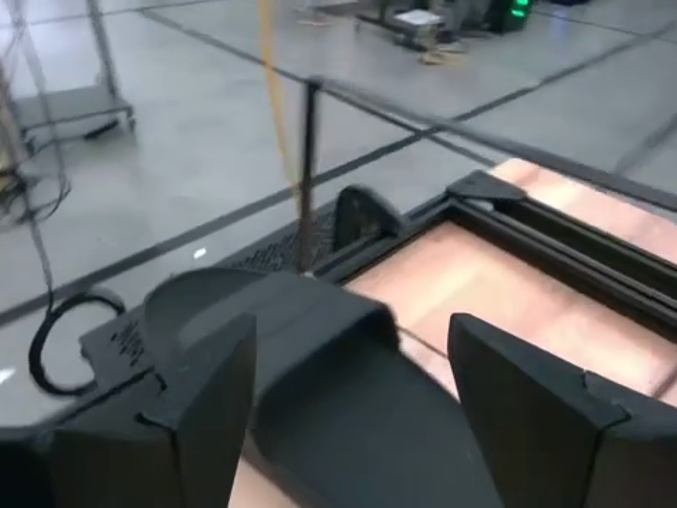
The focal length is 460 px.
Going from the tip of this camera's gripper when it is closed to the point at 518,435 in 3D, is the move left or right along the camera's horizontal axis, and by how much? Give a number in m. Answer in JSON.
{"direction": "right", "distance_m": 0.026}

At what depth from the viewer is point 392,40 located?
395.7 centimetres

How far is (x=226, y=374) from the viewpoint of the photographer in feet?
0.254

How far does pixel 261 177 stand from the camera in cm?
216.1

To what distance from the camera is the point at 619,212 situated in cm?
50.2

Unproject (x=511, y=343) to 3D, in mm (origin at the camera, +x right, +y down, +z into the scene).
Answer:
(33, 17, 88)

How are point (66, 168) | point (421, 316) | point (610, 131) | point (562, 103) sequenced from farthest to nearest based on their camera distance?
point (562, 103), point (610, 131), point (66, 168), point (421, 316)

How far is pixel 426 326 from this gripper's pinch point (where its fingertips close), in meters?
0.244

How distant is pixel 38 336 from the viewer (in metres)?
1.006

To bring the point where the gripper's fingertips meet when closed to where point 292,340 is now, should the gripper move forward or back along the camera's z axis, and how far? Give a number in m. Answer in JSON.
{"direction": "forward", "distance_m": 0.091}

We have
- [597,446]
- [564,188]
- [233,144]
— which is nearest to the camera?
[597,446]

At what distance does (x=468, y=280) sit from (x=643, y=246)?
0.196 meters

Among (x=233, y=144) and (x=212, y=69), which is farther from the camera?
(x=212, y=69)

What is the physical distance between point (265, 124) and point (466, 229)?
233.8 cm

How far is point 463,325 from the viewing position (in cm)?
10.0

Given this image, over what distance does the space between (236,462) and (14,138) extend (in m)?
2.616

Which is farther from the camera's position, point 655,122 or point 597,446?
point 655,122

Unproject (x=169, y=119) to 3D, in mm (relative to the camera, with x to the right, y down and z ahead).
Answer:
(-974, -776, 2587)

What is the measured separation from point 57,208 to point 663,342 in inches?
81.92

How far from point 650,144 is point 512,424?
312.0 centimetres

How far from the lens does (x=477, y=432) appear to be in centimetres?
9.4

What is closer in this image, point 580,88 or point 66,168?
point 66,168

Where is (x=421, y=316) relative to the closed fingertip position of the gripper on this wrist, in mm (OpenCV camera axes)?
(58, 28, 242)

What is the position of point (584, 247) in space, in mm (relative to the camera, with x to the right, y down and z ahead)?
(226, -6, 430)

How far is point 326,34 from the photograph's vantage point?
4.054 metres

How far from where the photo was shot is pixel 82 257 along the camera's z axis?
5.350 ft

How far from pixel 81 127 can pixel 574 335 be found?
8.311 feet
